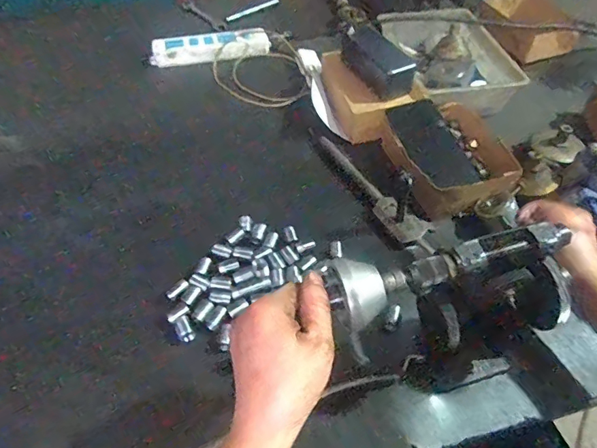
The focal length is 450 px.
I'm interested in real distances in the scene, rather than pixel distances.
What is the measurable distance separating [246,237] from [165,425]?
0.224 meters

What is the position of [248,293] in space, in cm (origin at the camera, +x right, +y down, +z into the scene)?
(-5.5, 7.6, 50.6)

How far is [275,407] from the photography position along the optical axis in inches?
10.81

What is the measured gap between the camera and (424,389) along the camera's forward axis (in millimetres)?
454

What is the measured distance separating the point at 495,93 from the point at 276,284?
0.460 m

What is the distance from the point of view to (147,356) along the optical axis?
18.24 inches

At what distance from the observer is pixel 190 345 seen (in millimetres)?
470

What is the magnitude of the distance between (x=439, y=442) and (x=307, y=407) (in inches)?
9.12

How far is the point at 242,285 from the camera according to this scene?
512 mm

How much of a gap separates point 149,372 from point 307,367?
23.7cm

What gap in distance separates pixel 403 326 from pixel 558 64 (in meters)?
0.640

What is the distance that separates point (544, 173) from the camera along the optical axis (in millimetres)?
580

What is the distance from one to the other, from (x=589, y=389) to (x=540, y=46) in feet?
2.091

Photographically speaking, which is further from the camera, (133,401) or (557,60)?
(557,60)

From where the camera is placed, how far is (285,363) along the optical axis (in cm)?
27.8

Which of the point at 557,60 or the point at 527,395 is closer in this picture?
the point at 527,395

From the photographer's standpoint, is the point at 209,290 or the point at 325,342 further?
the point at 209,290

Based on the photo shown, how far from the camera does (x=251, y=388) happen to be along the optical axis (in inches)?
11.29

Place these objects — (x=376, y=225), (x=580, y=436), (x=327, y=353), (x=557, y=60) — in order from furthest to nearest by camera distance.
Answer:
1. (x=580, y=436)
2. (x=557, y=60)
3. (x=376, y=225)
4. (x=327, y=353)

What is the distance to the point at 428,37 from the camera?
2.848 ft

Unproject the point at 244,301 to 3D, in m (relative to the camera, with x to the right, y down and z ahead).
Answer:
(-0.059, 0.085, 0.499)

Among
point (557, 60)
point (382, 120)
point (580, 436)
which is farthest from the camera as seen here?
point (580, 436)

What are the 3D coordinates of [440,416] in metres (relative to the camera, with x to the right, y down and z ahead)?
(0.140, 0.190, 0.444)
